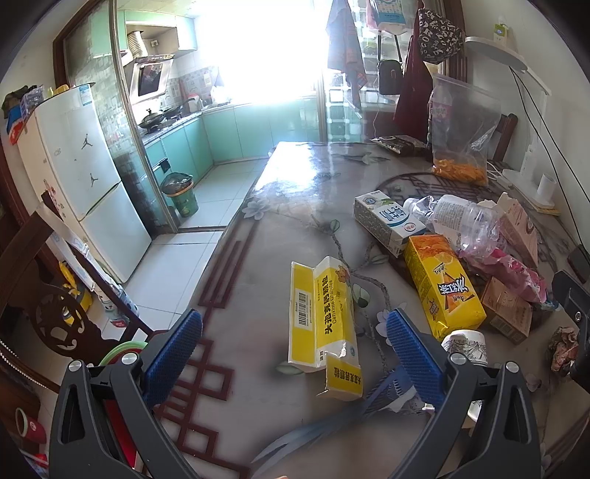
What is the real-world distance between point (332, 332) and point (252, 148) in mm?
2751

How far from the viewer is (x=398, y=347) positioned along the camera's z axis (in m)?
0.097

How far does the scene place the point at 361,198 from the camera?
332mm

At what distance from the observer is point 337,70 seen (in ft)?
2.723

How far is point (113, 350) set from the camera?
0.294 meters

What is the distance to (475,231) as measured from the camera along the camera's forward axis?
0.211m

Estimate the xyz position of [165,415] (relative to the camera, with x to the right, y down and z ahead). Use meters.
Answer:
(-0.135, 0.174, 0.158)

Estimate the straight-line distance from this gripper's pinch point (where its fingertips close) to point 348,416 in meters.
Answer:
0.127

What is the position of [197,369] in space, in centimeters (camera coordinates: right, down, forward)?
(-10.6, 13.0, 20.2)

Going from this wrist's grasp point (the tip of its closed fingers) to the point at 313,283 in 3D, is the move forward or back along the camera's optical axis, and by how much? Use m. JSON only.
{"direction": "forward", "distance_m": 0.113}

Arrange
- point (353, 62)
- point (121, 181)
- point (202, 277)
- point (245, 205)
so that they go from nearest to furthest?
point (202, 277)
point (245, 205)
point (353, 62)
point (121, 181)

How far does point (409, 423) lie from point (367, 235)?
0.258m

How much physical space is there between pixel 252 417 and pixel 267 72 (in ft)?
10.156

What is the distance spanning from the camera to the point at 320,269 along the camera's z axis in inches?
9.73

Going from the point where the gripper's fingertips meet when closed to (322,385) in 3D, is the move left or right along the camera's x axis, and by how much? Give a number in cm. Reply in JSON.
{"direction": "right", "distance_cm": 2.5}

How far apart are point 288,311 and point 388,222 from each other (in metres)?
0.174

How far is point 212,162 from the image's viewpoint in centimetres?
264.6

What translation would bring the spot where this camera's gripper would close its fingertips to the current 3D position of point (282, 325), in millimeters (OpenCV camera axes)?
(-14, 50, 106)

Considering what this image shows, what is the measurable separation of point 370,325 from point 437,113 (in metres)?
0.532

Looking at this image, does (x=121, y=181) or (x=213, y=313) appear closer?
(x=213, y=313)

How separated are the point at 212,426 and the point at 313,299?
169 millimetres

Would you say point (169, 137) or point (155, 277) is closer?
point (155, 277)

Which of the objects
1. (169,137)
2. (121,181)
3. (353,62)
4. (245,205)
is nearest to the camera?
(245,205)

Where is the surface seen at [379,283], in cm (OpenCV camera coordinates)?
(10.3, 4.3, 26.2)

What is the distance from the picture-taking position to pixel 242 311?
25.4 centimetres

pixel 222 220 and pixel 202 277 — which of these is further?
pixel 222 220

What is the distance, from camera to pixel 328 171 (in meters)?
0.501
